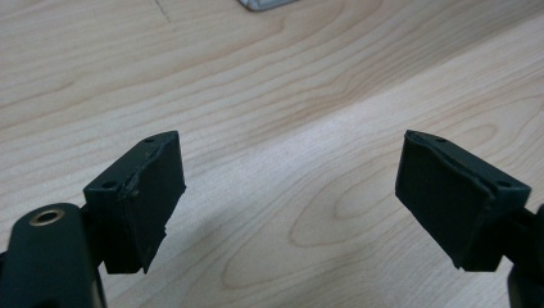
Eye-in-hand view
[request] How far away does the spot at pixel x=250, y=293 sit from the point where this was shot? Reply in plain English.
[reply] The z-distance from the camera to the spot at pixel x=250, y=293 is 0.101 m.
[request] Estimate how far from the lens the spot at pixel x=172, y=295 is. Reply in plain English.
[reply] By my estimate, the spot at pixel x=172, y=295 is 0.099 m from the camera.
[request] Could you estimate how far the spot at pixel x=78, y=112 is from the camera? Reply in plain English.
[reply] Measured from the camera, the spot at pixel x=78, y=112 is 0.140 m away.
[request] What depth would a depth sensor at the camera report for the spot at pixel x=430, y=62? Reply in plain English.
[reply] Looking through the camera, the spot at pixel x=430, y=62 is about 0.174 m away.
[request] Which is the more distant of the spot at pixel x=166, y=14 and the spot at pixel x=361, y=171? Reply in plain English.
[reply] Comparing the spot at pixel x=361, y=171 and the spot at pixel x=166, y=14, the more distant object is the spot at pixel x=166, y=14.
